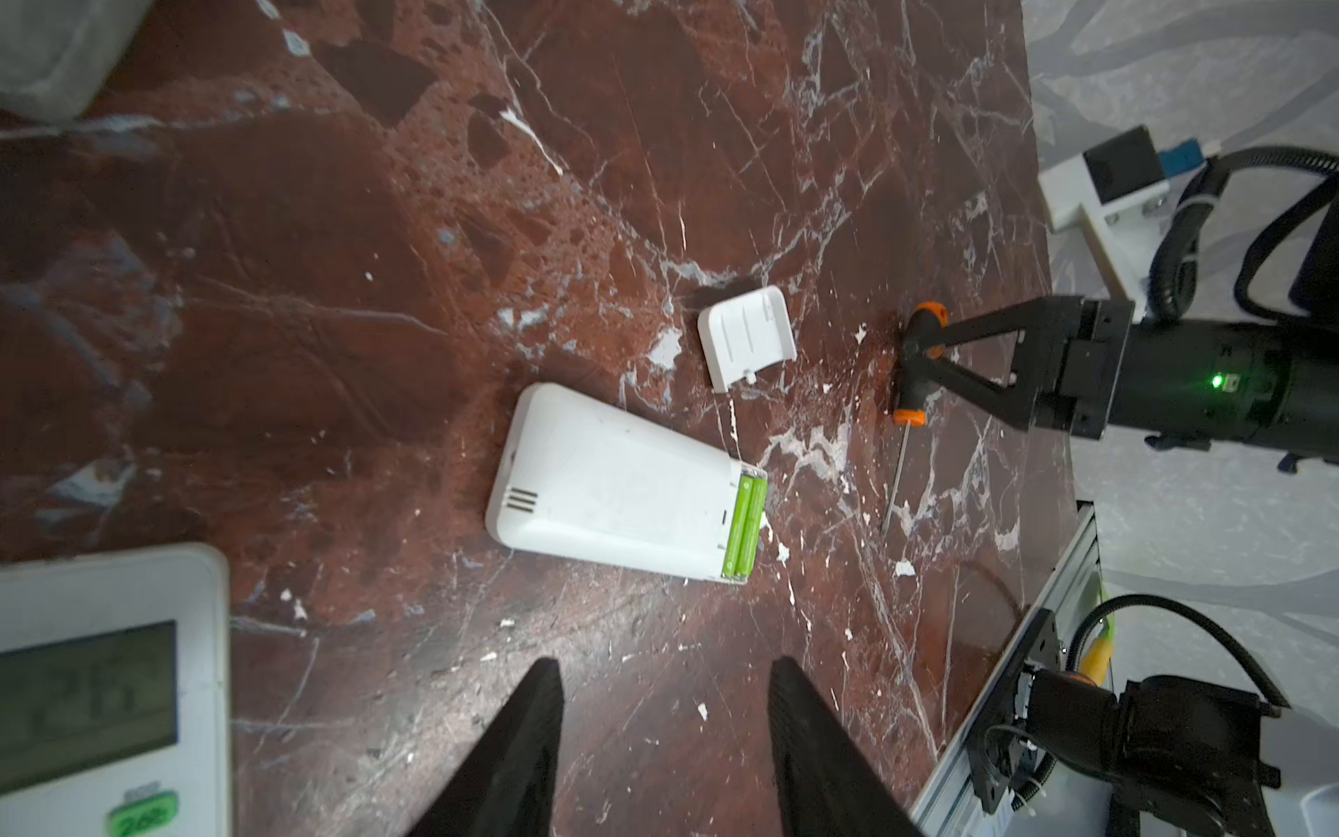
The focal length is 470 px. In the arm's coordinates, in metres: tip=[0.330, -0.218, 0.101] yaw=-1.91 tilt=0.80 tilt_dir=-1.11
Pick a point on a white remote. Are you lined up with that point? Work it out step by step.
White remote: pixel (615, 500)
Spot straight below the gripper: (508, 585)
Error right in the image ≈ 0.033 m
Error up in the image ≈ 0.029 m
Image right, in the arm's axes = (cos(yaw), sin(yaw)) = (cos(-1.91), sin(-1.91)) = (-0.333, -0.943)
Image up, in the arm's axes = (-sin(yaw), cos(yaw)) = (0.943, -0.333)
Move = error right × image right + error up × image up = 0.033 × (-0.333, -0.943) + 0.029 × (0.943, -0.333) = (0.016, -0.041) m
Target = tip + move = (0.330, -0.218) + (0.016, -0.041) = (0.346, -0.259) m
Length of the move = √(0.016² + (-0.041)²) = 0.044 m
Lined up (within 0.02 m)? 0.044 ≥ 0.02, so no
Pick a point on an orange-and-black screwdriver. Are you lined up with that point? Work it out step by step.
Orange-and-black screwdriver: pixel (908, 416)
Spot straight below the gripper: (508, 585)
Error right in the image ≈ 0.259 m
Error up in the image ≈ 0.067 m
Image right, in the arm's axes = (cos(yaw), sin(yaw)) = (cos(-1.91), sin(-1.91)) = (-0.333, -0.943)
Image up, in the arm's axes = (-sin(yaw), cos(yaw)) = (0.943, -0.333)
Move = error right × image right + error up × image up = 0.259 × (-0.333, -0.943) + 0.067 × (0.943, -0.333) = (-0.023, -0.267) m
Target = tip + move = (0.330, -0.218) + (-0.023, -0.267) = (0.307, -0.485) m
Length of the move = √((-0.023)² + (-0.267)²) = 0.268 m
Lined up (within 0.02 m)? 0.268 ≥ 0.02, so no
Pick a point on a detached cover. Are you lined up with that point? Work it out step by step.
Detached cover: pixel (747, 333)
Spot straight below the gripper: (508, 585)
Error right in the image ≈ 0.109 m
Error up in the image ≈ 0.099 m
Image right, in the arm's axes = (cos(yaw), sin(yaw)) = (cos(-1.91), sin(-1.91)) = (-0.333, -0.943)
Image up, in the arm's axes = (-sin(yaw), cos(yaw)) = (0.943, -0.333)
Move = error right × image right + error up × image up = 0.109 × (-0.333, -0.943) + 0.099 × (0.943, -0.333) = (0.057, -0.136) m
Target = tip + move = (0.330, -0.218) + (0.057, -0.136) = (0.387, -0.354) m
Length of the move = √(0.057² + (-0.136)²) = 0.147 m
Lined up (within 0.02 m)? 0.147 ≥ 0.02, so no
